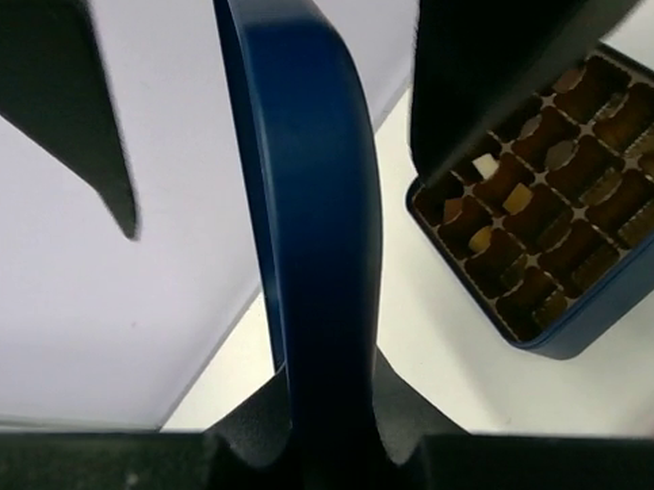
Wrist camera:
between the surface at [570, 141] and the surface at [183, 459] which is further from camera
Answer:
the surface at [570, 141]
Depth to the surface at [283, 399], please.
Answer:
9.3 cm
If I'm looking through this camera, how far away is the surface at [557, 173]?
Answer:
36.5 cm
